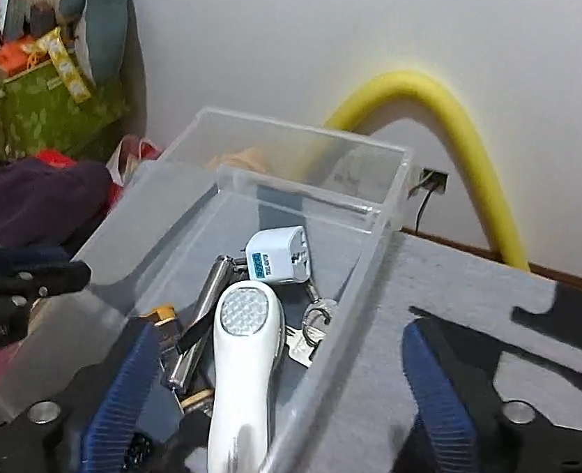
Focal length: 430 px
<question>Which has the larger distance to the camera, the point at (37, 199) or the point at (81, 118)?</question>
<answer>the point at (81, 118)</answer>
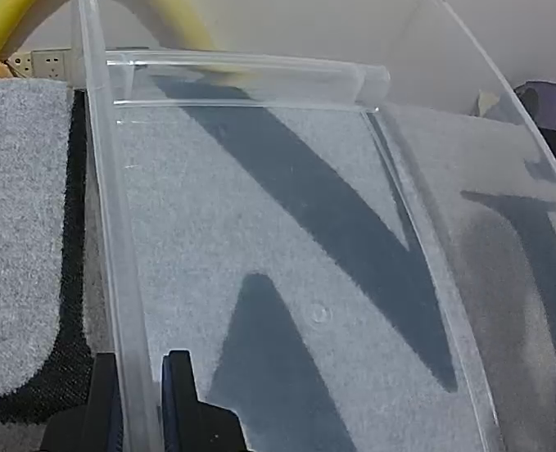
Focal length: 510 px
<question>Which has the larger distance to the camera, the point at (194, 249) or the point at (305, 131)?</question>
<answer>the point at (305, 131)</answer>
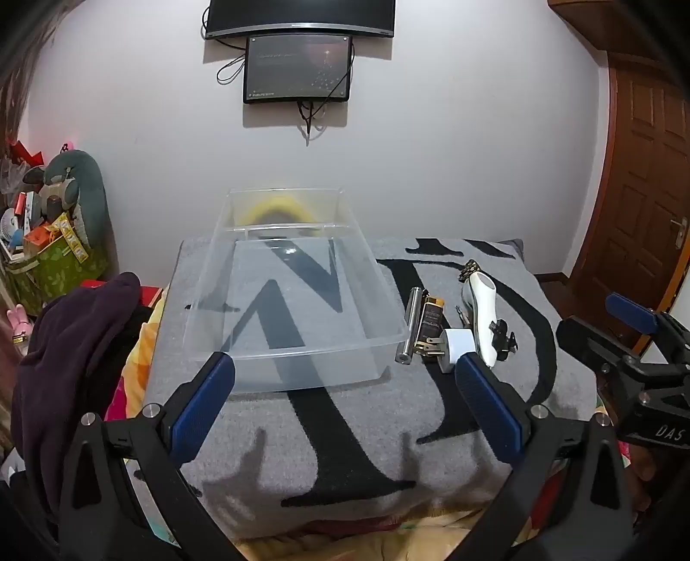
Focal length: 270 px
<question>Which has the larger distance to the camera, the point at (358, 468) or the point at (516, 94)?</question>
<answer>the point at (516, 94)</answer>
